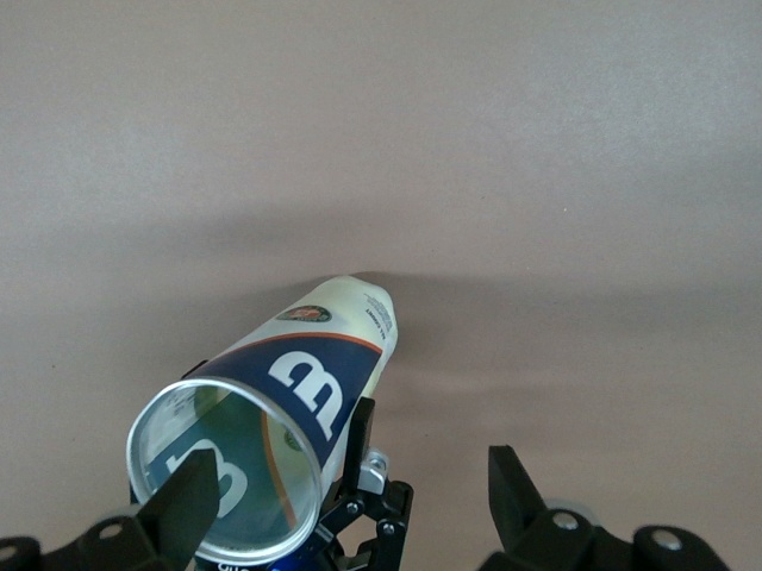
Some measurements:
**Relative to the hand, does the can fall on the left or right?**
Left.

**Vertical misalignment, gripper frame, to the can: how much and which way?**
Up 1.7 cm.

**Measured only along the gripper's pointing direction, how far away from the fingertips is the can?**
Approx. 0.6 cm.

